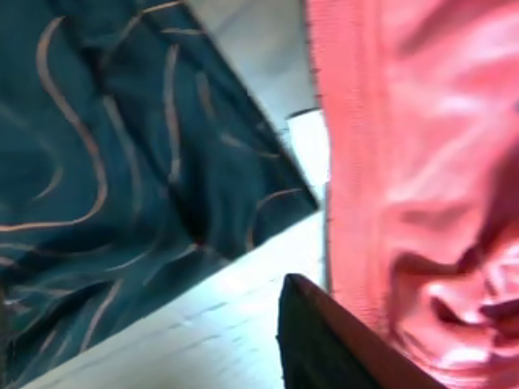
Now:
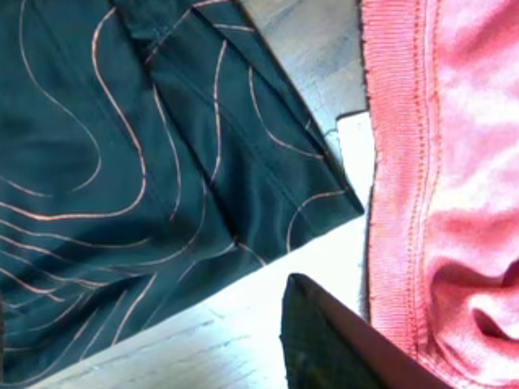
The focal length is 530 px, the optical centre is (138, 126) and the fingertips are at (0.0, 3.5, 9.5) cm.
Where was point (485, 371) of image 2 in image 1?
[444, 357]
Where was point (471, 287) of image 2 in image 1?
[428, 275]
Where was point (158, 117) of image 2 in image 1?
[111, 123]
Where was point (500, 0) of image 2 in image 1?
out of view
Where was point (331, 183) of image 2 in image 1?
[287, 180]
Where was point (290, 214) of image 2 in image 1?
[249, 213]
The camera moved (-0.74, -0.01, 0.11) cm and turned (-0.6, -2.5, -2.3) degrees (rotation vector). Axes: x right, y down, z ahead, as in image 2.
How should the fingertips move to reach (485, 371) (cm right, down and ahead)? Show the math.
In image 1: (444, 357)
Lens distortion: small
Corrected for the turn = (444, 357) rotated by (0.6, 2.5, 2.3) degrees = (464, 369)
Shift in x = 464 − 485 = -21 px
Pixels from centre = 464 − 138 = 326 px
Depth = (focal length × move right − pixels from centre × move ahead) / shift = (530 × (-0.74) − 326 × 0.11) / (-21) = (-392.2 − 35.86) / (-21) = -428.06 / (-21) = 20.4 cm
Right of the camera ≈ 13.6 cm
Down from the camera ≈ 9.6 cm
Offset = (right, down, depth) − fingertips = (13.6, 9.6, 20.4) − (0.0, 3.5, 9.5) = (13.6, 6.1, 10.9) cm
Between the fingers? no
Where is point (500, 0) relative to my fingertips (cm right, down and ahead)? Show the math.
In image 1: out of view, so can't triangulate
Depth ≈ 15.4 cm
Right of the camera ≈ 10.7 cm
Down from the camera ≈ -3.7 cm
Offset = (right, down, depth) − fingertips = (10.7, -3.7, 15.4) − (0.0, 3.5, 9.5) = (10.7, -7.2, 5.9) cm
Between the fingers? no
